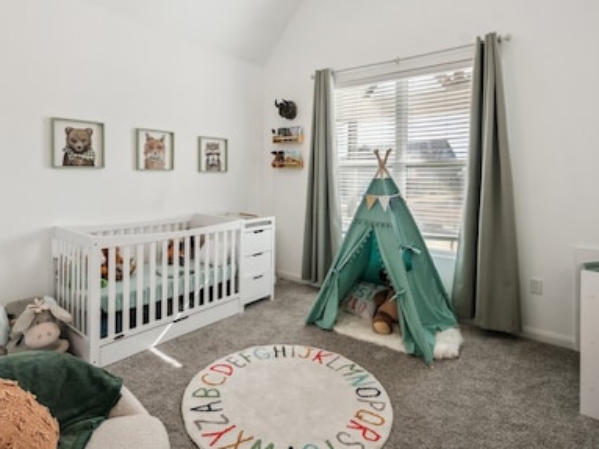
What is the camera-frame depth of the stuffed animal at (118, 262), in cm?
275.0
